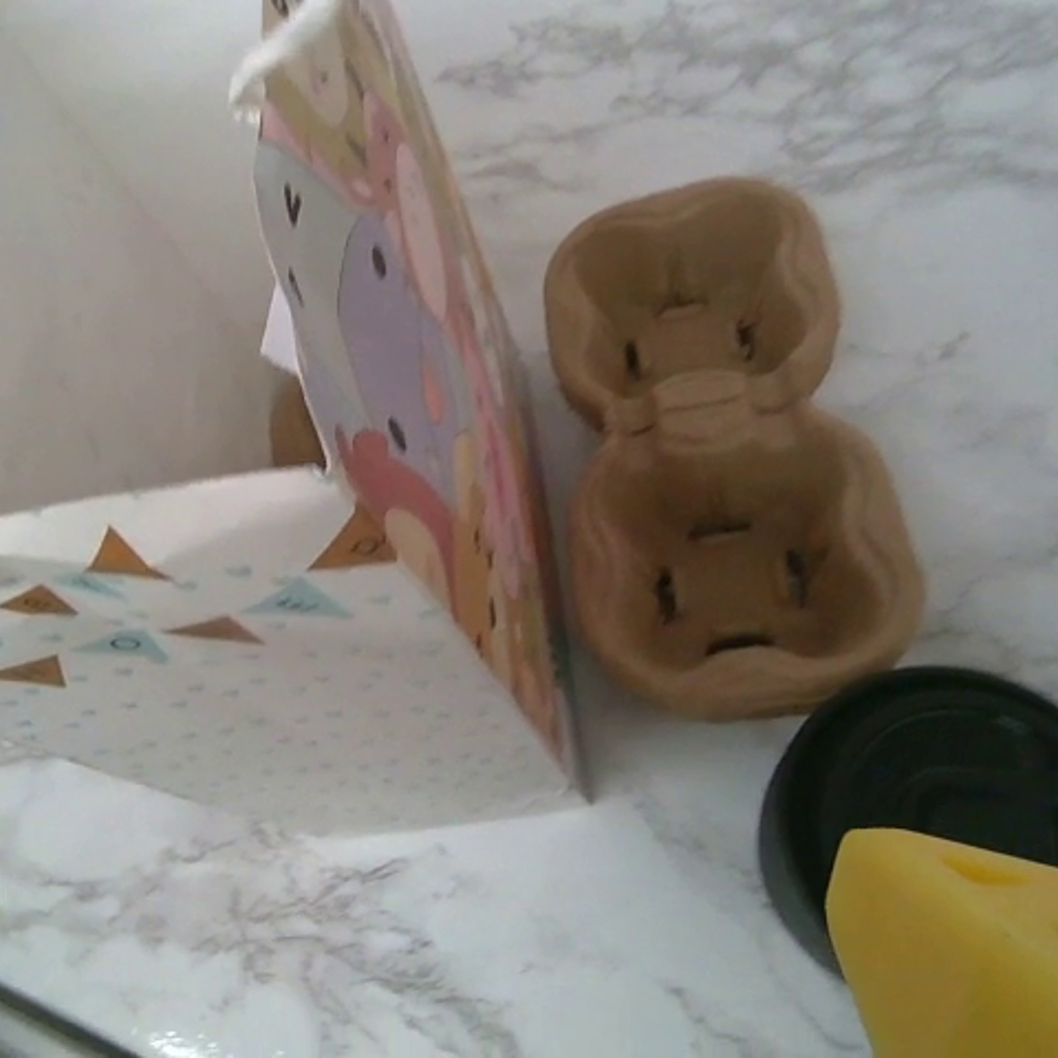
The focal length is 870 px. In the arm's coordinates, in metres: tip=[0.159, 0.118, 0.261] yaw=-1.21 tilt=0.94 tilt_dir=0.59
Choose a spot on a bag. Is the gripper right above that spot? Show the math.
Bag: pixel (424, 397)
Going straight down, the gripper lands at: (626, 949)
Offset right in the image ≈ -0.006 m
Offset up in the image ≈ 0.083 m
Image right, in the arm's axes = (cos(yaw), sin(yaw)) = (cos(-1.21), sin(-1.21)) = (0.353, -0.936)
Image up, in the arm's axes = (-sin(yaw), cos(yaw)) = (0.936, 0.353)
Move = offset right × image right + offset up × image up = -0.006 × (0.353, -0.936) + 0.083 × (0.936, 0.353) = (0.076, 0.035) m
Target = tip + move = (0.159, 0.118) + (0.076, 0.035) = (0.235, 0.153) m
Length of the move = √(0.076² + 0.035²) = 0.084 m
Lined up (within 0.02 m)? 0.084 ≥ 0.02, so no
